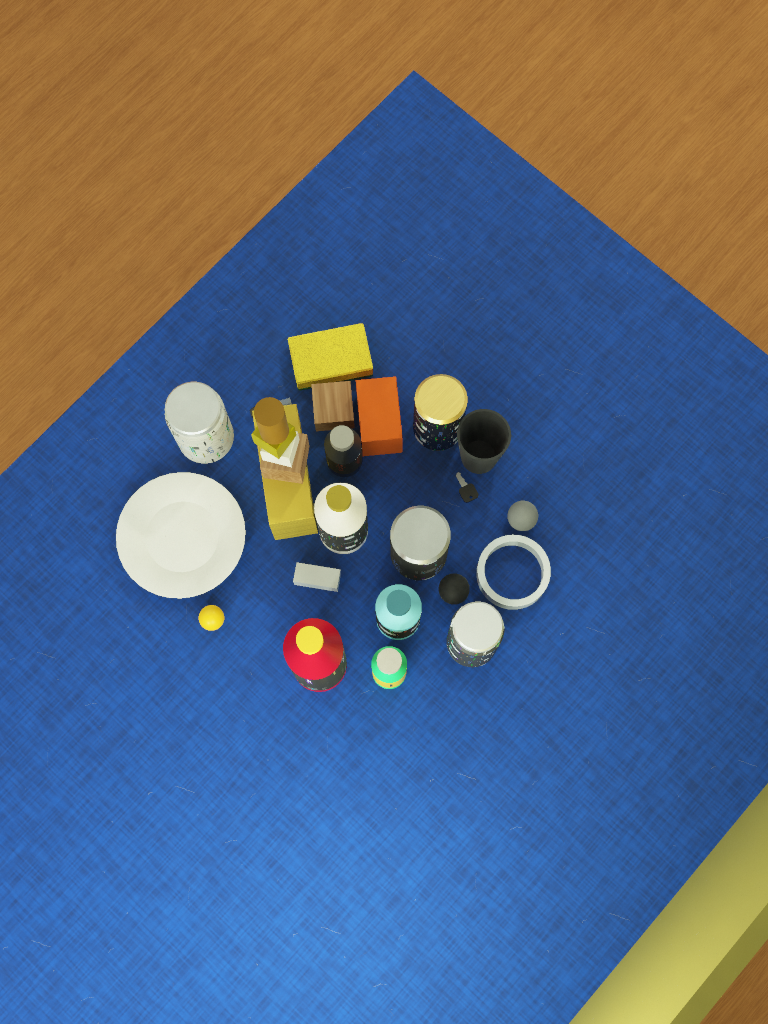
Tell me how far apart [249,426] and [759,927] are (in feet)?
2.946

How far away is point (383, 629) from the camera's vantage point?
5.351 ft

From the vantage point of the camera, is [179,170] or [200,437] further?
[179,170]

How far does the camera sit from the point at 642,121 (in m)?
2.593

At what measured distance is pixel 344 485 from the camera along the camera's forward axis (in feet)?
5.209

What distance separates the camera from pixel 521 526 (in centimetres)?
167.5

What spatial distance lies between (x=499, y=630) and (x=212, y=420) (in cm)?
43.7

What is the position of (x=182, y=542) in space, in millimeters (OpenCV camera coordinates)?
(-263, 40, 1699)

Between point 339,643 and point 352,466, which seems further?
point 352,466

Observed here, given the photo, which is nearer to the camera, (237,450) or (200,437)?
(200,437)

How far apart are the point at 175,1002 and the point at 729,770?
2.411 feet

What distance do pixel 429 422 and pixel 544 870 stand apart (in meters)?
0.570

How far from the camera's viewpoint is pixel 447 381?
1627 millimetres

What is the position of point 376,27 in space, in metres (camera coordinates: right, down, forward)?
(-0.015, -0.984, 2.648)

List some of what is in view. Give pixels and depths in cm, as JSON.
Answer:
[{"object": "jar", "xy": [199, 422], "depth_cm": 161.1}, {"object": "cylinder", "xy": [271, 420], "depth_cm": 144.9}]

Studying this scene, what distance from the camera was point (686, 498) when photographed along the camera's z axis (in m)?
1.715

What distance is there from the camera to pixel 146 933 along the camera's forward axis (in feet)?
5.201

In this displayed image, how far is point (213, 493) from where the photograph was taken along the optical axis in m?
1.706
